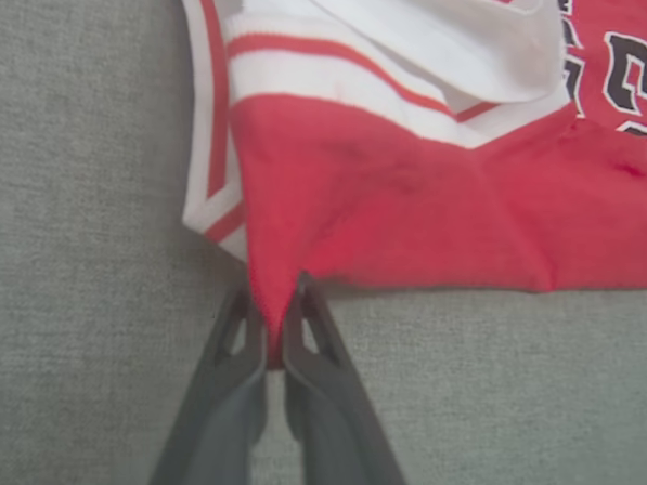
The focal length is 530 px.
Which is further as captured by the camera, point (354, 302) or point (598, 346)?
point (598, 346)

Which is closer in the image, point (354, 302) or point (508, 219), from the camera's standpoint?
point (354, 302)

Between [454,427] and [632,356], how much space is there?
9.2 cm

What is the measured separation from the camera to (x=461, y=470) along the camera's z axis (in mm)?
150

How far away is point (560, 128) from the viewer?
200mm

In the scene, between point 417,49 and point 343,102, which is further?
point 417,49

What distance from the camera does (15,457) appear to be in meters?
0.100

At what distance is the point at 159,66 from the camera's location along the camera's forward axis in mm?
138

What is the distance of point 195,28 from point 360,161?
0.204 ft

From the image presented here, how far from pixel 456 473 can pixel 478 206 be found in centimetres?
7.6

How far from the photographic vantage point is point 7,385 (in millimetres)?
103

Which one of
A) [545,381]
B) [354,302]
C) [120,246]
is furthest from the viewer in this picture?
[545,381]

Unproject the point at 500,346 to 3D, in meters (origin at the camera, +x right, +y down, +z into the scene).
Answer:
(0.055, 0.033, 0.169)

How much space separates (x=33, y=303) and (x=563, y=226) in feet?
0.555

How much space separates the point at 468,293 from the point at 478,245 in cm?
1.7

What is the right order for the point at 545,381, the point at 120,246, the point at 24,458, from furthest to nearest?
the point at 545,381
the point at 120,246
the point at 24,458

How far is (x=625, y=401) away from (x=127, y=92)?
193 millimetres

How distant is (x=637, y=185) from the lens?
0.226m

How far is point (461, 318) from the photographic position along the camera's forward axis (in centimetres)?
16.4

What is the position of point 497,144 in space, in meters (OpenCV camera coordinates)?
(0.055, -0.031, 0.172)

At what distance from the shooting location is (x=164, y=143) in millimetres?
133

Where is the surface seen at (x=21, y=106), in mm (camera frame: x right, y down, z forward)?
(-70, -32, 117)

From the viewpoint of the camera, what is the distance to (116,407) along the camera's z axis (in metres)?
0.112
